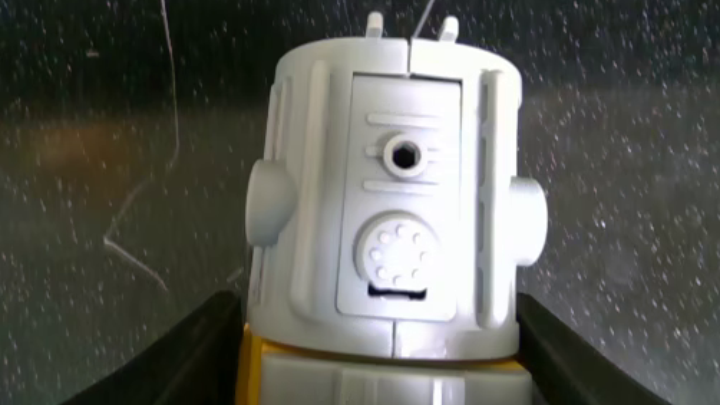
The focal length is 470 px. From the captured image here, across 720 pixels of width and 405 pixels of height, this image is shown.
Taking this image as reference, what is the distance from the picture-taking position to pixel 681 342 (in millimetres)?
137

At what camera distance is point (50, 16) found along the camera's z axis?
0.468 feet

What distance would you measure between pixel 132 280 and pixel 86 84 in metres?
0.063

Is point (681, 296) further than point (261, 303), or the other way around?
point (681, 296)

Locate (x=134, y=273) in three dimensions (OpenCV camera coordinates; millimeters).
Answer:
(-65, 20, 132)

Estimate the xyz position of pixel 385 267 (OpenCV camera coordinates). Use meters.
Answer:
(0.004, 0.010, 0.074)

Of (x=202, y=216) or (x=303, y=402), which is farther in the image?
(x=202, y=216)

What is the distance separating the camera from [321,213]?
0.252ft

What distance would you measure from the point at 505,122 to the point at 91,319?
0.398ft

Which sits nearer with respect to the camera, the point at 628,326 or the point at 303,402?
the point at 303,402

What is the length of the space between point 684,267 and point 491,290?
99mm

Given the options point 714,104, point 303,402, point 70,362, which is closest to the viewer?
point 303,402

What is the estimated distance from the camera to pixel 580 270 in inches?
5.48

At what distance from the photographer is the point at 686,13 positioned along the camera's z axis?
15.5cm

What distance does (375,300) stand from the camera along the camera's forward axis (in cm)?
7.5

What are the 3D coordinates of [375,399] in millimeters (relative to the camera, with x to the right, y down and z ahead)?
(2, 30, 72)

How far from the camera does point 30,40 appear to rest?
141mm

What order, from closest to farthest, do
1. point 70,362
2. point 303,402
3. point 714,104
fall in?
1. point 303,402
2. point 70,362
3. point 714,104

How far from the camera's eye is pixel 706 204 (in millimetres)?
145

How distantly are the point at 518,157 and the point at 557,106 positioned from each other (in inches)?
0.84

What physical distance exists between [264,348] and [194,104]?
9.1 cm

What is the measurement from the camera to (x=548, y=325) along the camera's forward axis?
7.9 cm

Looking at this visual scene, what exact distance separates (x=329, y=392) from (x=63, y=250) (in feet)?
0.333
